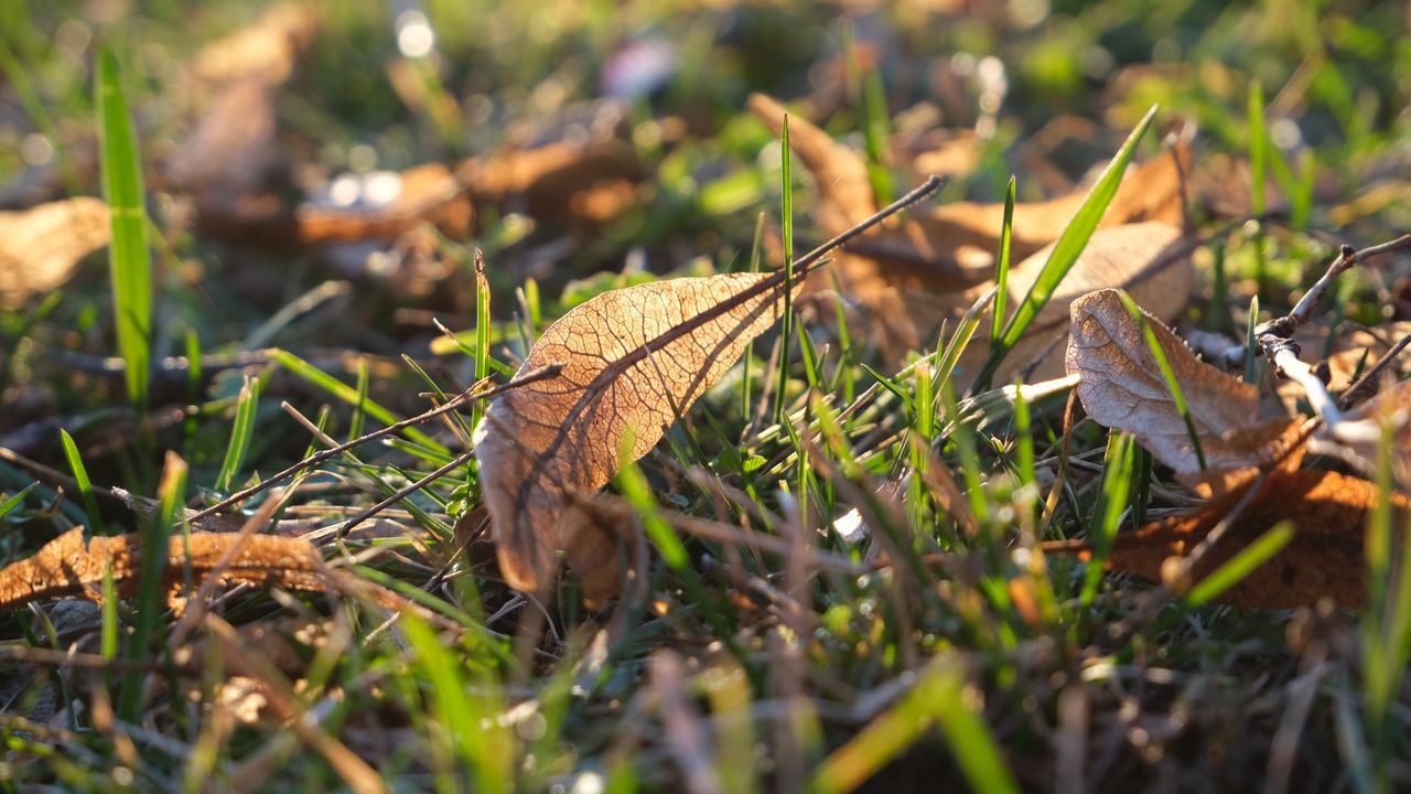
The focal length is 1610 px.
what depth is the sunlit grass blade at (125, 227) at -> 25 centimetres or so.
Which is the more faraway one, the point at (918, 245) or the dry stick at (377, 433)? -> It's the point at (918, 245).
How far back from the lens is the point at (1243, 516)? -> Its depth is about 18 centimetres.
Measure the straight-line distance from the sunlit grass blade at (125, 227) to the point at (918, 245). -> They're about 12 centimetres apart.
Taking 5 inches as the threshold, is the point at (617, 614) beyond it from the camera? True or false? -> true
